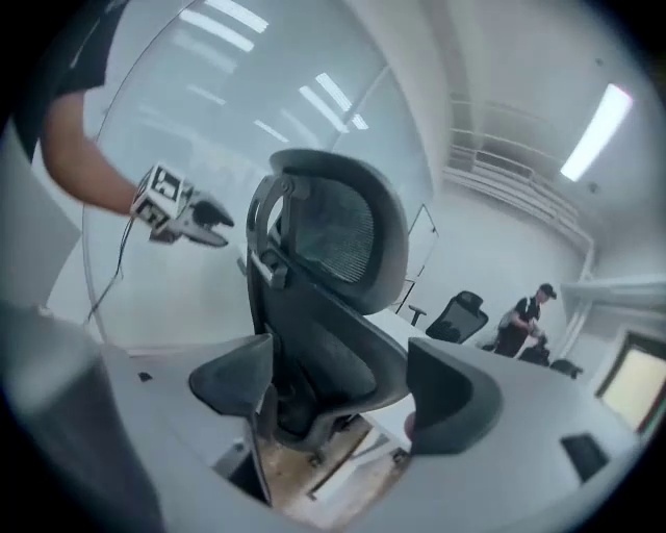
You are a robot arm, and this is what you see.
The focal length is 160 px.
<question>How far does pixel (298,124) lie from the point of view of this shot in centimeters? Reply in plain English.</question>
<answer>Somewhere near 64.2 cm.</answer>
<question>distance from camera to pixel (365,124) in centimeters? Reply in plain English.</question>
<answer>About 87.0 cm.</answer>
<question>Check whether pixel (464,223) lies at a greater depth than pixel (463,339).</question>
<answer>Yes.</answer>
<question>Does pixel (444,196) lie farther from the camera than pixel (262,152)?</question>
<answer>Yes.</answer>
